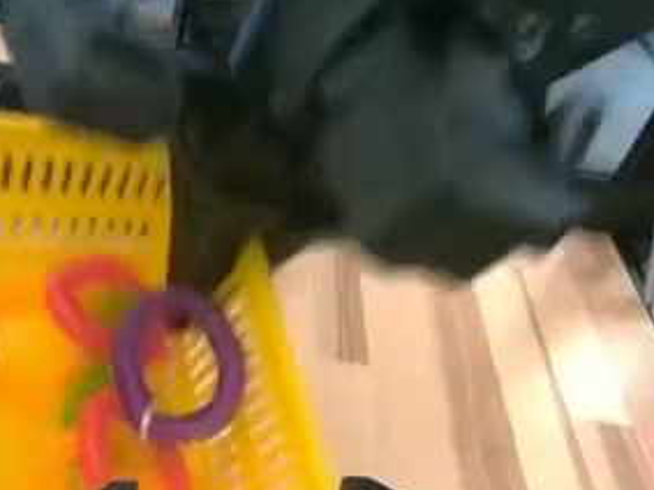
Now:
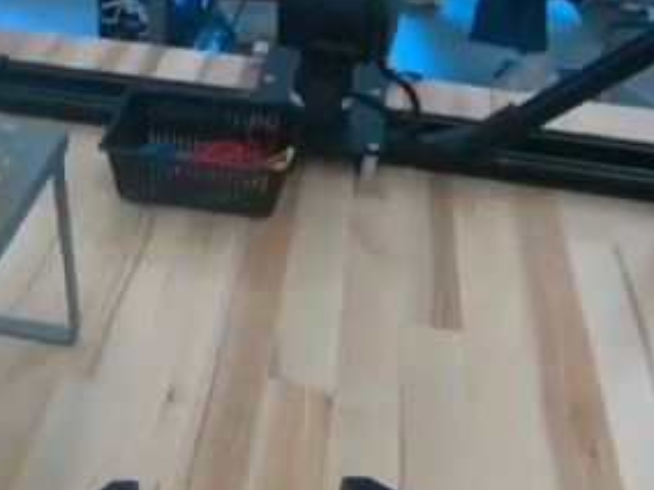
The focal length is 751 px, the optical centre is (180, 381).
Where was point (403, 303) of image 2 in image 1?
[305, 332]
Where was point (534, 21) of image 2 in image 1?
hidden
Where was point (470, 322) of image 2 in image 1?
[376, 354]
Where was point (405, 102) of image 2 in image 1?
hidden
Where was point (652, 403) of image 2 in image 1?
[562, 442]
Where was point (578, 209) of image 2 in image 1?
hidden
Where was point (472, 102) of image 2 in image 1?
hidden
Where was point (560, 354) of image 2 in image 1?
[469, 389]
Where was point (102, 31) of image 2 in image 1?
out of view
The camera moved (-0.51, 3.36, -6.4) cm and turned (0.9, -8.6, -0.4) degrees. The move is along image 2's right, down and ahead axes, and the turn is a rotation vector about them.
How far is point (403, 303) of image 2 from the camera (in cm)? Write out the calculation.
Match in image 1: (305, 332)
Lens distortion: small
Corrected for the turn = (305, 332) rotated by (-0.9, 8.6, 0.4) degrees = (425, 344)
Parallax in y = 344 - 303 = 41 px
Pixels from centre = 344 - 381 = -37 px
Depth = (focal length × move down - pixels from centre × move ahead) / parallax = (751 × 3.36 - (-37) × (-6.4)) / 41 = (2523.36 - 236.8) / 41 = 2286.56 / 41 = 55.8 cm
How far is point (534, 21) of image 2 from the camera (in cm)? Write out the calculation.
Match in image 1: hidden, so can't triangulate
Depth ≈ 216.5 cm
